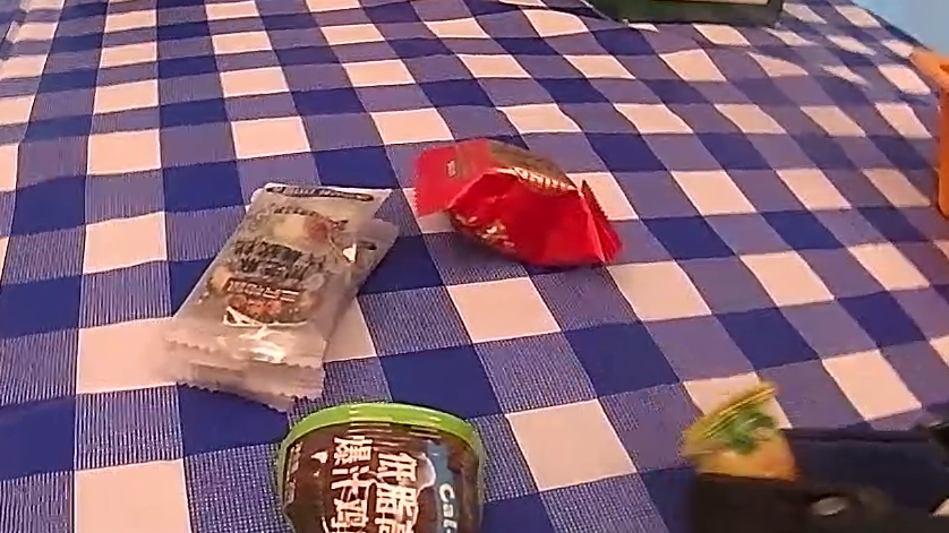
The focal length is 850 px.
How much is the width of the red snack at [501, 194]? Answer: About 33 millimeters across.
